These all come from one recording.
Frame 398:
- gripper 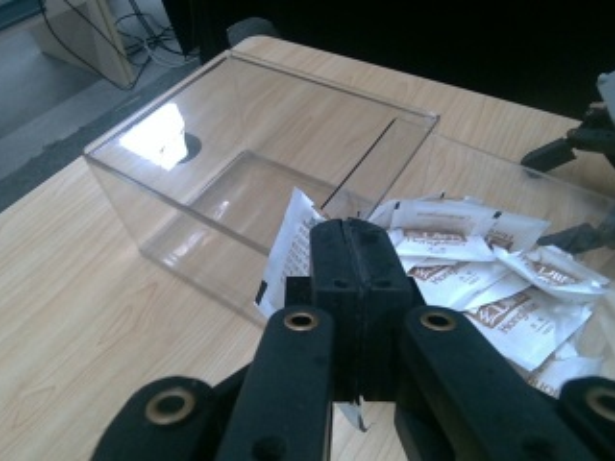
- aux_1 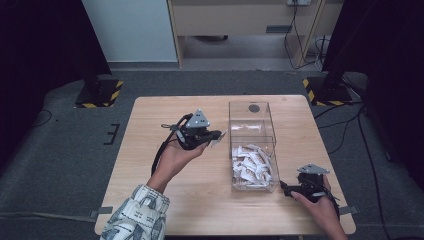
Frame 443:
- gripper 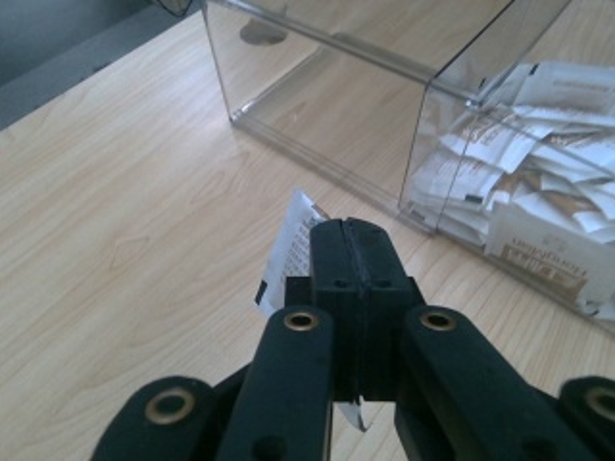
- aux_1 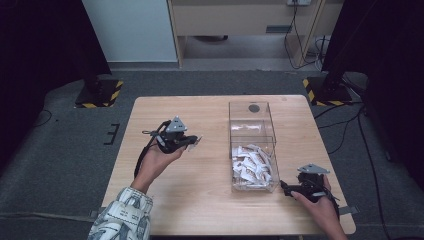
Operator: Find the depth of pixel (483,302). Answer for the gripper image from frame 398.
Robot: Looks like 0.249 m.
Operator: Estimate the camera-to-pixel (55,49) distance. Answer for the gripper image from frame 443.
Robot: Looks like 1.461 m.
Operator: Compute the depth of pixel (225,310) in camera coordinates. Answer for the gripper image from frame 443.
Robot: That's 0.249 m.
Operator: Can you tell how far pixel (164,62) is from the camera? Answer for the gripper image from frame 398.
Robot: Looks like 1.703 m.
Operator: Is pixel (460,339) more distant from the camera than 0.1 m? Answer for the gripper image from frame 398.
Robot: no
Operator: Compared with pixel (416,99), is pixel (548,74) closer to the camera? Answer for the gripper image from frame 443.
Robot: no
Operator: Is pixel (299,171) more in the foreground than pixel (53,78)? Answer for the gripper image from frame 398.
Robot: yes
